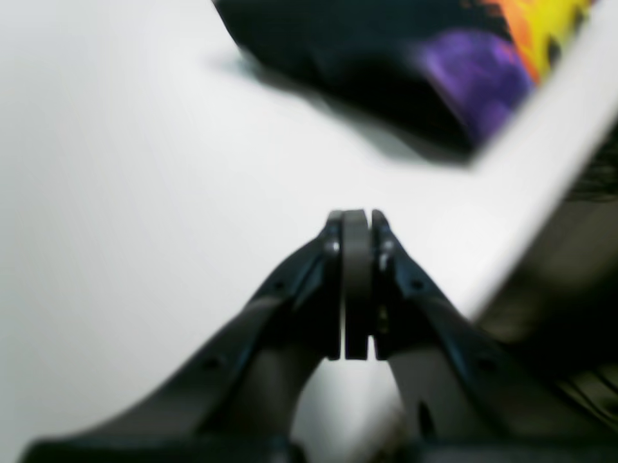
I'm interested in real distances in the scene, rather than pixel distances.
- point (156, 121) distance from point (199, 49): 8 cm
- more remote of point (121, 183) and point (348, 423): point (121, 183)
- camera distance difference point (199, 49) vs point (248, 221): 9 cm
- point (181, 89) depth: 27 cm
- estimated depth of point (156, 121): 26 cm
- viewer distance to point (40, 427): 18 cm
